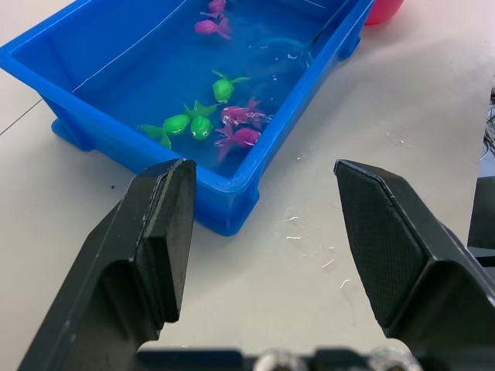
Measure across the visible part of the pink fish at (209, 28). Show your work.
Actual span ≈ 3.6 cm
Opposite edges: (194, 28), (229, 28)
Span in the image = 229 - 194 = 35 px
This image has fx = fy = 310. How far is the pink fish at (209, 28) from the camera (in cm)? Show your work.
Distance from the camera = focal length · actual span / span in the image = 310 · 3.6 / 35 = 31.9 cm
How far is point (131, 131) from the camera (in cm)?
16.5
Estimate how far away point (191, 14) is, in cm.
31.4
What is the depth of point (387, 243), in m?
0.066
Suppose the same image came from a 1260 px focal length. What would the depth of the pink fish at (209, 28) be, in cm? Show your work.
Distance from the camera = focal length · actual span / span in the image = 1260 · 3.6 / 35 = 129.6 cm
